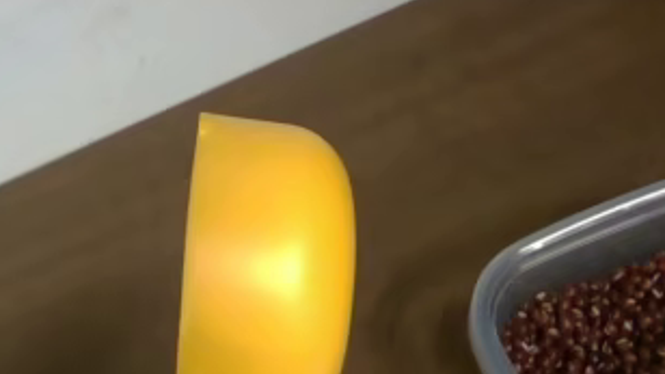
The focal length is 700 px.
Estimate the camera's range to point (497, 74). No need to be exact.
52 cm

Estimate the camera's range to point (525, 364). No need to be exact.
33 cm

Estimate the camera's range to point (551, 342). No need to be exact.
34 cm

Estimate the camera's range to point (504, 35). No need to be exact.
54 cm

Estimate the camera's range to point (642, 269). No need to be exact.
35 cm

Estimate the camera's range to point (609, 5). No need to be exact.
53 cm

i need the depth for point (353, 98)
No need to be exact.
53 cm

